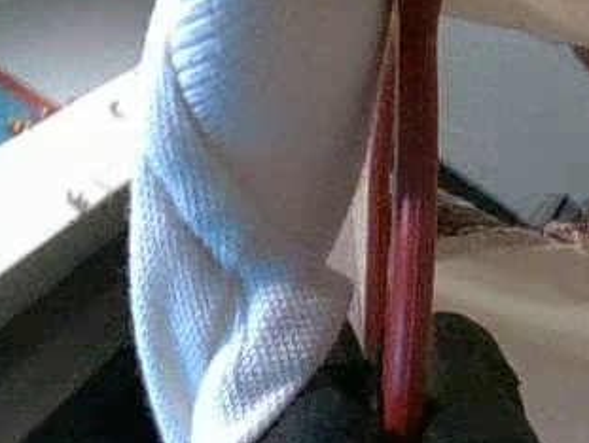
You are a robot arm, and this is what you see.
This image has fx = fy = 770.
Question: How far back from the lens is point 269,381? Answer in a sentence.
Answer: The range from the camera to point 269,381 is 7 cm.

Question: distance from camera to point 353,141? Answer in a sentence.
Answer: The distance between the lens and point 353,141 is 8 cm.

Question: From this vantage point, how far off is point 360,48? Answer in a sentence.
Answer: Point 360,48 lies at roughly 7 cm from the camera.

